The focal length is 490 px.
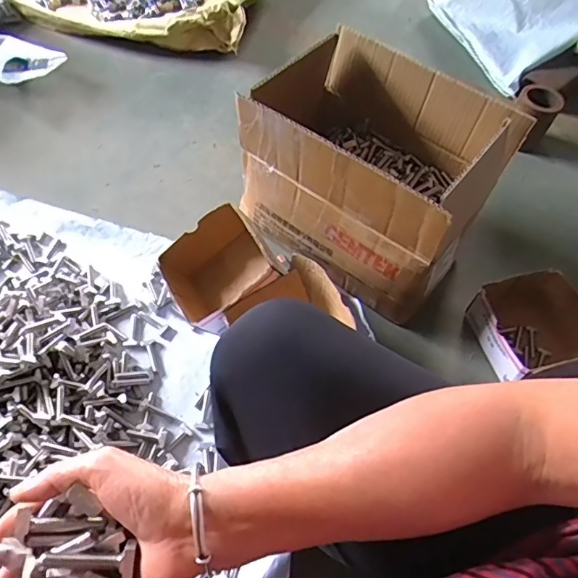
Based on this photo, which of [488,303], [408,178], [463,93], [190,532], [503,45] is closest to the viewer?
[190,532]

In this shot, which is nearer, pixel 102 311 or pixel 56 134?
pixel 102 311

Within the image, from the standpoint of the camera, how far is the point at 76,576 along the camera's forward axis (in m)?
0.290

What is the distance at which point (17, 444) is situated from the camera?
606 millimetres

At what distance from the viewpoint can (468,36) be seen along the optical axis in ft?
3.627

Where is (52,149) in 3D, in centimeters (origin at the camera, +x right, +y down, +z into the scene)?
(-46.2, -27.2, 95.1)

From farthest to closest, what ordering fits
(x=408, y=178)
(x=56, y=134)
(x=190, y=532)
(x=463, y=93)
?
(x=56, y=134) > (x=408, y=178) > (x=463, y=93) > (x=190, y=532)

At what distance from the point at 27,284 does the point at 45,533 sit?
569 mm

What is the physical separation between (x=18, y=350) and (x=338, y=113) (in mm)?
623

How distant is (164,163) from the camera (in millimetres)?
943

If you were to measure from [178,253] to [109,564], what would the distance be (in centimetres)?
50.5

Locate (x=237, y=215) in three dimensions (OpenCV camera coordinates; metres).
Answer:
(-0.076, -0.108, 0.714)

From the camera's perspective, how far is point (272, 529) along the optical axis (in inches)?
11.20

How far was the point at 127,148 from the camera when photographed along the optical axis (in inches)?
37.30

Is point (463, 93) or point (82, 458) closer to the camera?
point (82, 458)

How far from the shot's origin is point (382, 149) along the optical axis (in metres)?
0.798

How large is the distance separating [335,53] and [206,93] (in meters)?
0.381

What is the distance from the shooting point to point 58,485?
0.291 m

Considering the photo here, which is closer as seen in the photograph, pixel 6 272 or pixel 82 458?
pixel 82 458

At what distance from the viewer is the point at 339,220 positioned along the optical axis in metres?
0.697

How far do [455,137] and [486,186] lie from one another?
88 mm

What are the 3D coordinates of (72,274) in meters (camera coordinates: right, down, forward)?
(-0.349, -0.024, 0.786)

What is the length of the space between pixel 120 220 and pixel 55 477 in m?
0.635
